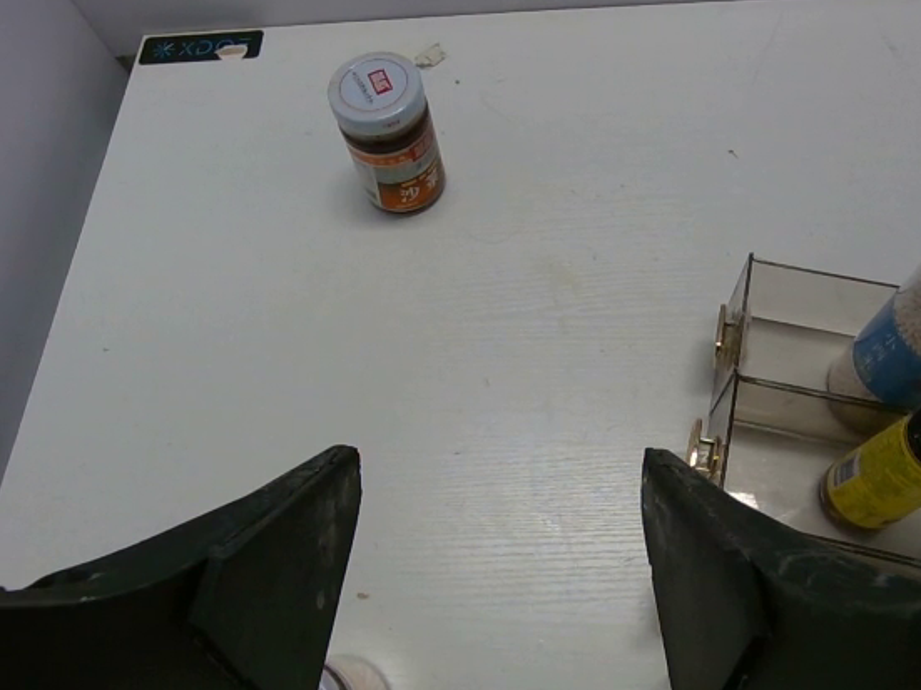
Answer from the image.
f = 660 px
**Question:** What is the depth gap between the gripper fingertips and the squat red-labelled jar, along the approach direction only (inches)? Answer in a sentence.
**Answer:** The fingertips would come level with the squat red-labelled jar after a forward move of 12.6 in.

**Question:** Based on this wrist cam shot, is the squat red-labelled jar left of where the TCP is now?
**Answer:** yes

